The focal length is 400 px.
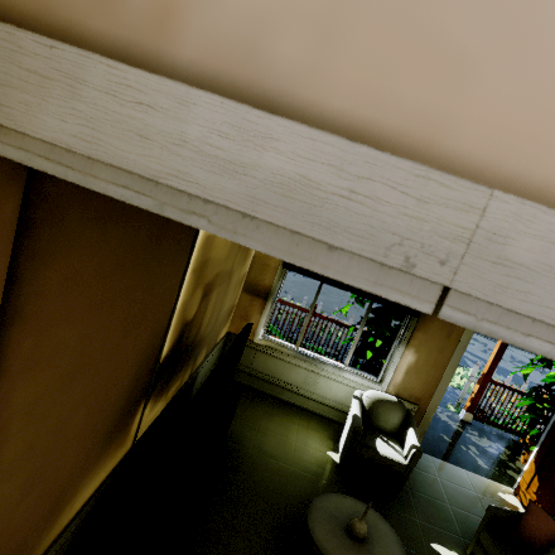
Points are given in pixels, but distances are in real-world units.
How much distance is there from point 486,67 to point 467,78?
3cm

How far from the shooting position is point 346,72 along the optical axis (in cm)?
59

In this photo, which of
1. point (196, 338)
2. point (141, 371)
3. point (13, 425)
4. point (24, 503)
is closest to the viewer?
point (13, 425)

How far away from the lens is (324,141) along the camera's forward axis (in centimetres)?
59

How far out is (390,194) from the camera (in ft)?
1.94

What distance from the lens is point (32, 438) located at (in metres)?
1.57

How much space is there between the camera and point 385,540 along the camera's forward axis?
3.55m

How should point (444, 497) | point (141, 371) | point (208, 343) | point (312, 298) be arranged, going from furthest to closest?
1. point (312, 298)
2. point (444, 497)
3. point (208, 343)
4. point (141, 371)

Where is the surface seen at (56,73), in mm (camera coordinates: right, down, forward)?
(-348, -320, 625)

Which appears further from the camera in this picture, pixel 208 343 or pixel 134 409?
pixel 208 343

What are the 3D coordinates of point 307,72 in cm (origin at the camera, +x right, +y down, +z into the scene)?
(4, -30, 59)

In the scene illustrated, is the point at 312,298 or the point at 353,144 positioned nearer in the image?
the point at 353,144

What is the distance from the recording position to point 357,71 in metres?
0.58

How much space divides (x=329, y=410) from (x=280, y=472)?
1.63 meters

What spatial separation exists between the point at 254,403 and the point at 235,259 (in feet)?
7.57

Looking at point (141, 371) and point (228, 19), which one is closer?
point (228, 19)

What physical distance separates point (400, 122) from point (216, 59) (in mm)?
290

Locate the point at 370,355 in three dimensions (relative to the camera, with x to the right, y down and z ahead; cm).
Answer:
(146, 123, 643)

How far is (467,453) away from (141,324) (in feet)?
20.0

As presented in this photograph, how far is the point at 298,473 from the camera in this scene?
455 cm

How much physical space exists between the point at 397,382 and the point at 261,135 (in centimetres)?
565

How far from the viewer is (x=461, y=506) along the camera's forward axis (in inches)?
198

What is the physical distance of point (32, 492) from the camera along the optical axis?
1.74 m
